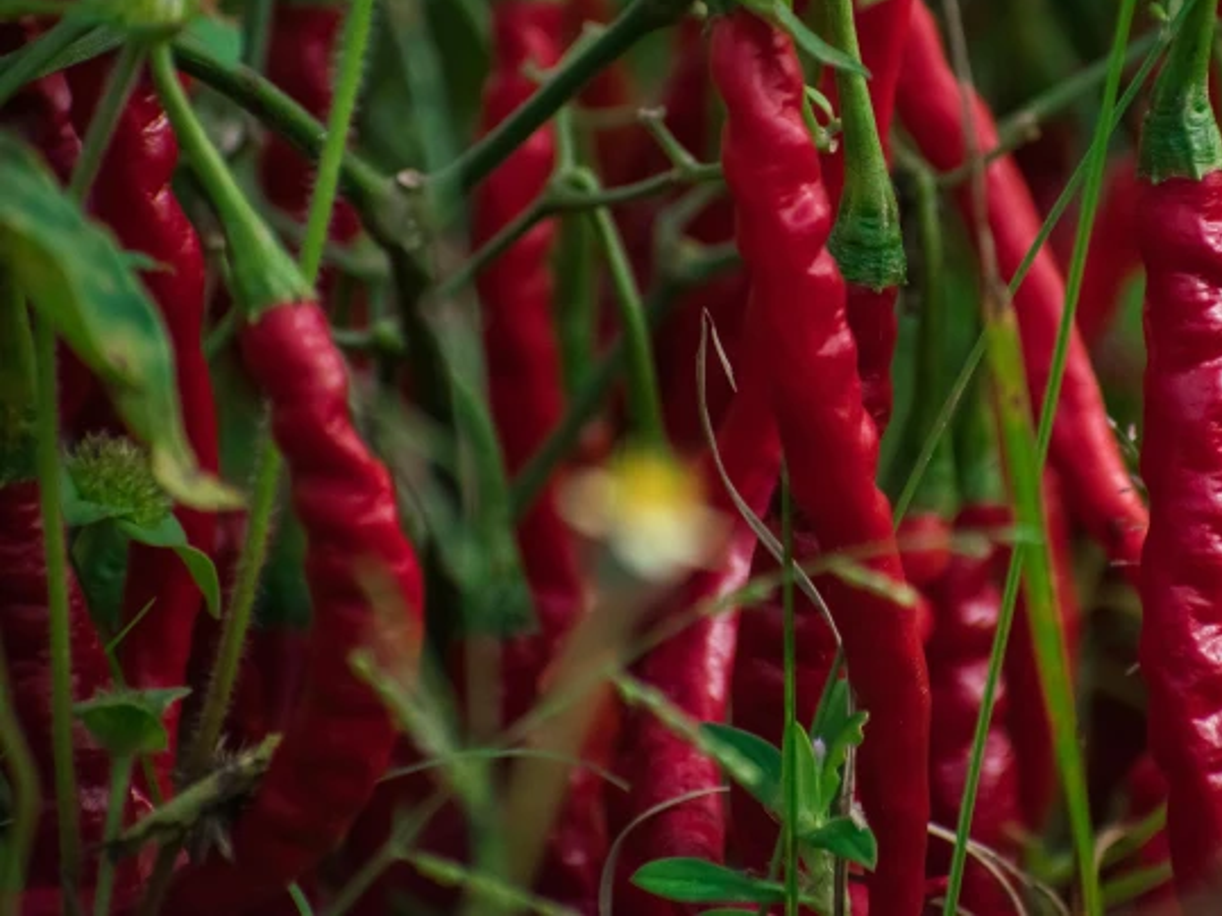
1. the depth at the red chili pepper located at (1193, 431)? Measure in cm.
It's roughly 46.4 centimeters from the lens.
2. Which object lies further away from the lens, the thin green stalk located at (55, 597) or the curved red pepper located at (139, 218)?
The curved red pepper, I'd say.
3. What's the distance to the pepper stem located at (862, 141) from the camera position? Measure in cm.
The camera is 43.7 centimeters from the pepper stem located at (862, 141).
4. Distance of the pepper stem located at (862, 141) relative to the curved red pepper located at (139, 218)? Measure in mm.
Best guess: 111 millimeters.
